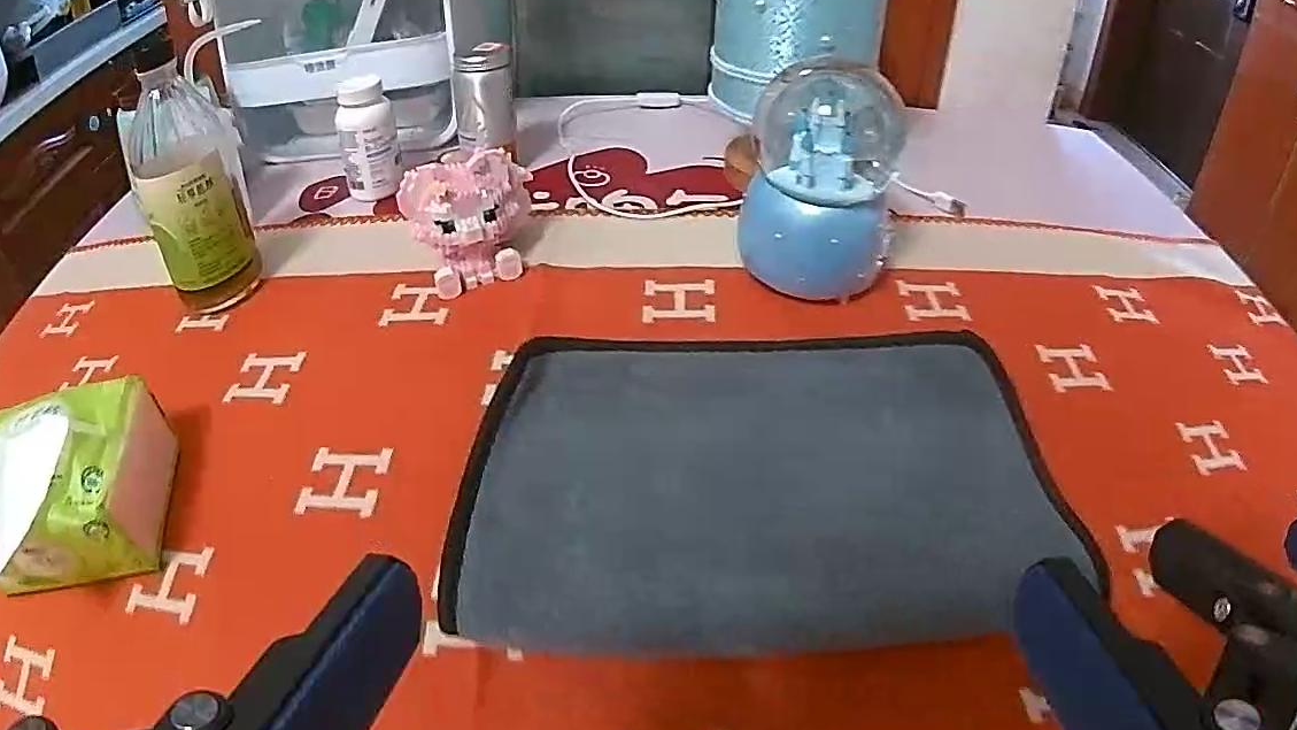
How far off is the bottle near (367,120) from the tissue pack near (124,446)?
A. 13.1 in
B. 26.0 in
A. 13.1 in

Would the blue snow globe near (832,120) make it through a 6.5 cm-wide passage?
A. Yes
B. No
B. No

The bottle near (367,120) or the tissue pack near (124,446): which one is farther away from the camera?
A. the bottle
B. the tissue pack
A. the bottle

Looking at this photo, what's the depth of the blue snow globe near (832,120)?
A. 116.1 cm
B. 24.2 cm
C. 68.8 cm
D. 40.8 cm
D. 40.8 cm

